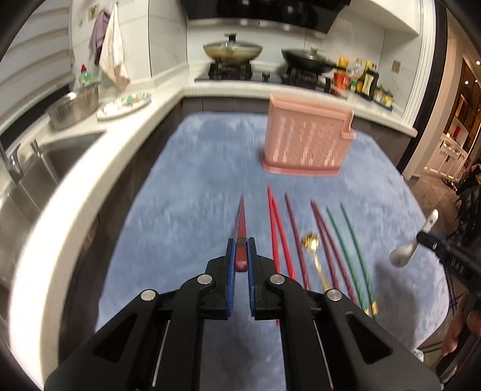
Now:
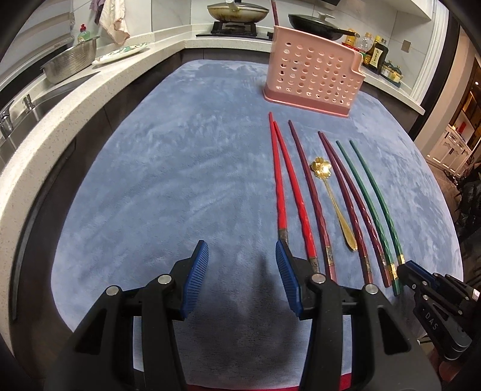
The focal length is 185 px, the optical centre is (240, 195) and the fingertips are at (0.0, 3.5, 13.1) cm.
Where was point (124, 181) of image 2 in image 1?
[153, 260]
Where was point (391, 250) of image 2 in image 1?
[365, 300]
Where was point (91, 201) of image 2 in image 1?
[126, 275]
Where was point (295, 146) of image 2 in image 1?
[290, 222]
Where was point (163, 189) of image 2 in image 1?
[188, 270]
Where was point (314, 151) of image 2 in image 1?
[305, 223]
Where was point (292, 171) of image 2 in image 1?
[286, 249]
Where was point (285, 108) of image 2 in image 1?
[281, 177]
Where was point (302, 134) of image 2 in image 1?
[296, 207]
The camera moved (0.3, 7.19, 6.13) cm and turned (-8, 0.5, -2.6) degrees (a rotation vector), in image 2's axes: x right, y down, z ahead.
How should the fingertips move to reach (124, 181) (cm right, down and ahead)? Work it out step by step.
In image 1: (153, 260)
Lens distortion: too large to triangulate
Depth: about 18.3 cm
Right of the camera: about -13.4 cm
Down from the camera: about -1.6 cm
From the fingertips = (right, down, depth) - fingertips = (-13.4, -1.6, 18.3) - (0.0, 3.5, 13.1) = (-13.4, -5.1, 5.2) cm
Is that point where the fingertips would close? no
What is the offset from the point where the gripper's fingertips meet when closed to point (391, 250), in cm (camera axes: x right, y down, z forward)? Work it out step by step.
In image 1: (365, 300)
Lens distortion: large, but it has little effect on this depth
Corrected for the turn = (365, 300) rotated by (8, -0.5, 2.6) degrees = (351, 273)
Parallax in x = 351 - 391 = -40 px
Pixels from centre = 351 - 240 = 111 px
Depth = (focal length * move right - pixels from centre * move ahead) / parallax = (185 * 0.3 - 111 * 6.13) / (-40) = (55.5 - 680.43) / (-40) = -624.93 / (-40) = 15.6 cm
Right of the camera: about 17.7 cm
Down from the camera: about 6.4 cm
From the fingertips = (right, down, depth) - fingertips = (17.7, 6.4, 15.6) - (0.0, 3.5, 13.1) = (17.7, 2.9, 2.5) cm
Is that point where the fingertips would close? no
